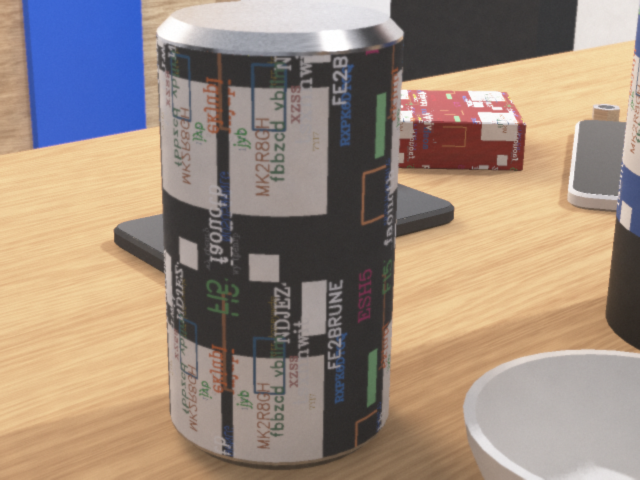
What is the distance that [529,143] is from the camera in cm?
65.2

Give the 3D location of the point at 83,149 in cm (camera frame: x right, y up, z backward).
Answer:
(-13.4, 5.1, -62.5)

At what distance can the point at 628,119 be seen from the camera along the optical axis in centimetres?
38.5

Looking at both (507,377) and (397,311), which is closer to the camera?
(507,377)

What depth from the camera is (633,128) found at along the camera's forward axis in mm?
378

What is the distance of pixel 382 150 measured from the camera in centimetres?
28.9

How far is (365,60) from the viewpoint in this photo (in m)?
0.27

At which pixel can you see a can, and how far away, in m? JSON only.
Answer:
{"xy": [279, 226], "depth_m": 0.280}

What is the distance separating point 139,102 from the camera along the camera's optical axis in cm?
281.4

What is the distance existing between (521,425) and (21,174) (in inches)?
13.97

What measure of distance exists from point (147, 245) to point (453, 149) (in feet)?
0.67

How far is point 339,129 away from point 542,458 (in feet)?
0.35

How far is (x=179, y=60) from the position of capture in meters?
0.28

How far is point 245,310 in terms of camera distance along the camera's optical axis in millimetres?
289

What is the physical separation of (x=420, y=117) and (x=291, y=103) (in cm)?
33.4

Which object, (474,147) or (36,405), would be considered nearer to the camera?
(36,405)

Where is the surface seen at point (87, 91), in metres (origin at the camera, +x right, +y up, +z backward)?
(-0.570, 0.364, -2.704)

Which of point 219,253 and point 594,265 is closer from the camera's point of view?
point 219,253

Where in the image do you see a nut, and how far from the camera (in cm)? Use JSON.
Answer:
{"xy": [606, 112], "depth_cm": 70.0}
